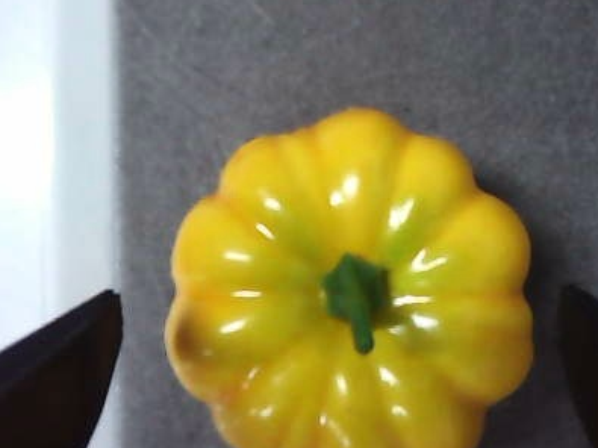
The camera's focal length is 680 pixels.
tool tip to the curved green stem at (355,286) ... 0.009 metres
